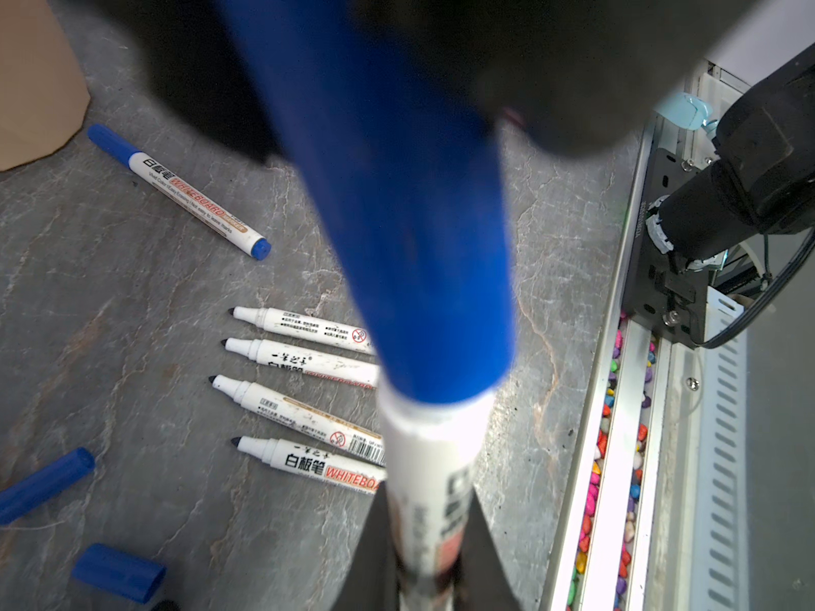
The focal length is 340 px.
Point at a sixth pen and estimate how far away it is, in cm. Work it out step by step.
Position in the image: (188, 199)
Endpoints: (89, 128), (268, 255)
Span in pixels = √((268 - 89)² + (255 - 128)²) = 219 px
Real span ≈ 13.7 cm
Distance from the camera = focal length · real span / span in pixels = 340 · 13.7 / 219 = 21.3 cm
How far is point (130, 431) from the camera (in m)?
0.182
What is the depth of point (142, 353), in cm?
19.6
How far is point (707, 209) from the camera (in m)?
0.269
